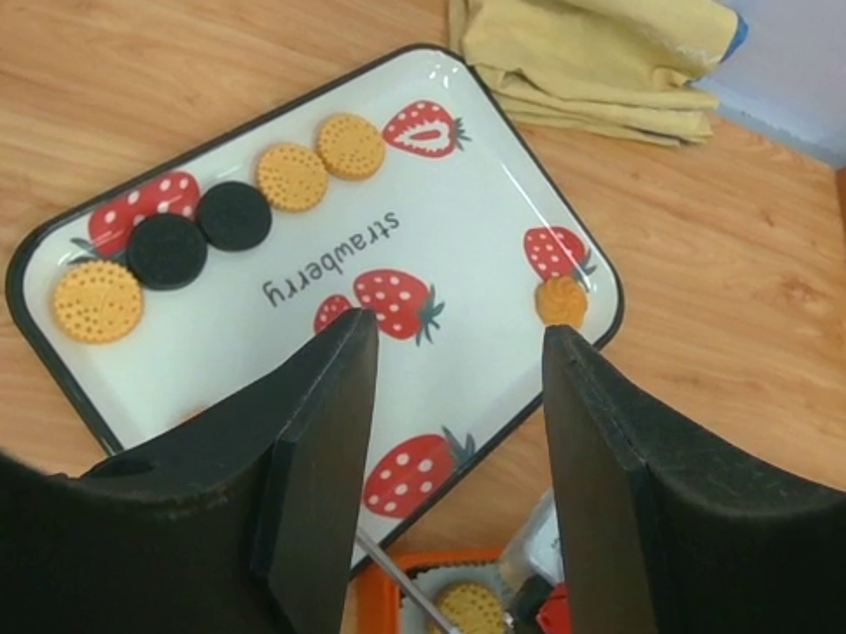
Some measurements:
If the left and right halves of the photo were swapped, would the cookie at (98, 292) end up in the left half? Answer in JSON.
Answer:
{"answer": "no"}
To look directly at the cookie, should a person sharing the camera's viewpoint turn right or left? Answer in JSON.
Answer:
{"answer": "left"}
